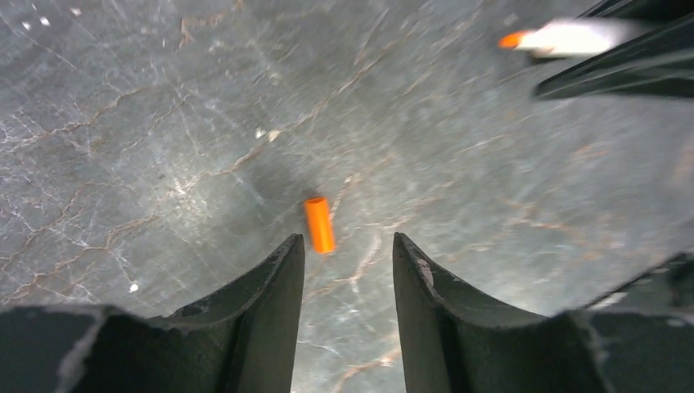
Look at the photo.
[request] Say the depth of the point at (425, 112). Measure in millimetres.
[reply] It's roughly 214 millimetres from the lens.
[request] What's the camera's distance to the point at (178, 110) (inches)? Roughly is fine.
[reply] Close to 7 inches.
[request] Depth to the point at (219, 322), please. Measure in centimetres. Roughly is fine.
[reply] The point at (219, 322) sits about 6 centimetres away.
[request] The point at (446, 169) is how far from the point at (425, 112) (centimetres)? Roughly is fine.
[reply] It's about 4 centimetres.
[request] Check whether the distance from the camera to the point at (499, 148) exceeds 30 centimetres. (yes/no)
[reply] no
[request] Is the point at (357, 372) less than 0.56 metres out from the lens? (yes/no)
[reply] yes
